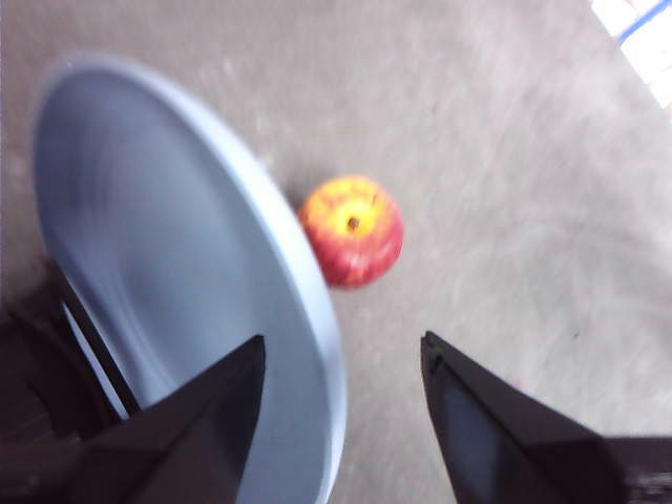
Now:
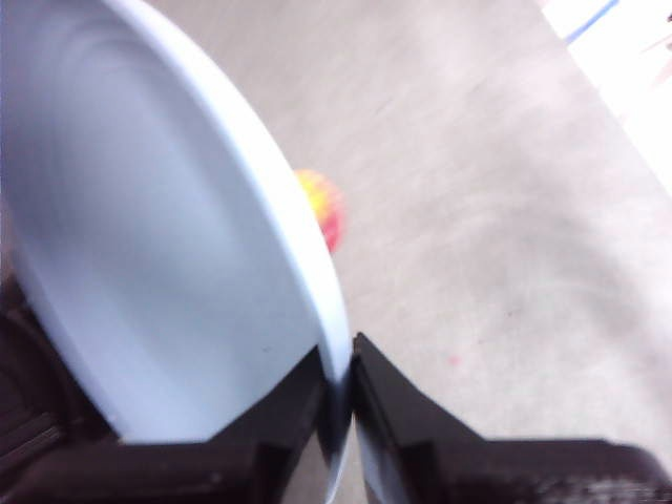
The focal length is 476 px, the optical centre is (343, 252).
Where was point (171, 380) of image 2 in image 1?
hidden
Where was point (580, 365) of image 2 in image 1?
[648, 393]
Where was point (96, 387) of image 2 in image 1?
hidden
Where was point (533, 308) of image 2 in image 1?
[599, 328]
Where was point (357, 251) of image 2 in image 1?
[413, 261]
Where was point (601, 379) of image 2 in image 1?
[671, 408]
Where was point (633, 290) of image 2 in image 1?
out of view
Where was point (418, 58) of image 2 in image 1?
[469, 59]
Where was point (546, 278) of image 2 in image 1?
[610, 296]
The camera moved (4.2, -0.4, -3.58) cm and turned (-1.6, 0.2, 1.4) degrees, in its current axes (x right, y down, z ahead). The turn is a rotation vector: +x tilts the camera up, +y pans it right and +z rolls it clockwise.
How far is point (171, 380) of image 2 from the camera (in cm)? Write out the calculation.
Same point in image 1: hidden, so can't triangulate
Depth by eye ≈ 19.4 cm
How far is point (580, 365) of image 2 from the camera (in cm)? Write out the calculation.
Same point in image 1: (648, 393)
Lens distortion: small
Corrected for the turn = (648, 393) rotated by (1.6, -0.2, -1.4) degrees = (647, 371)
Parallax in x = 647 - 580 = 67 px
Pixels from centre = 647 - 343 = 304 px
Depth = (focal length × move right - pixels from centre × move ahead) / parallax = (476 × 4.2 - 304 × (-3.58)) / 67 = (1999.2 - (-1088.32)) / 67 = 3087.52 / 67 = 46.1 cm
